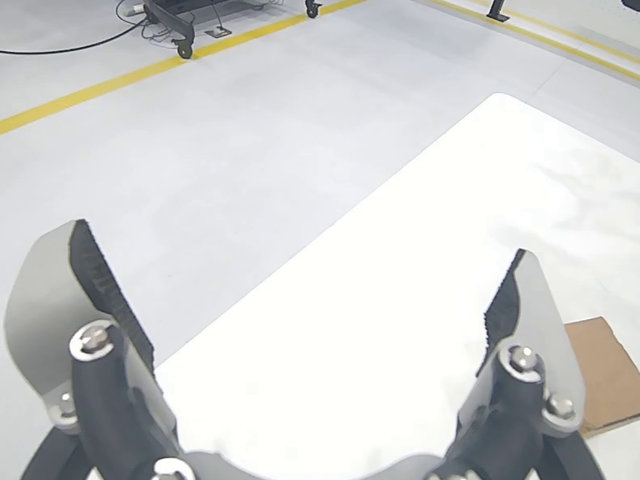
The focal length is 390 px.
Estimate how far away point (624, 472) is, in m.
0.329
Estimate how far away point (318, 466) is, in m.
0.302
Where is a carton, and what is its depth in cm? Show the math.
Location: (607, 376)
Opposite edges: (600, 317), (622, 424)
Span in pixels = √((622 - 600)² + (424 - 317)²) = 109 px
Actual span ≈ 8.8 cm
Depth = focal length · actual span / span in pixels = 390 · 8.8 / 109 = 31.5 cm
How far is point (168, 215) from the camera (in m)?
1.256
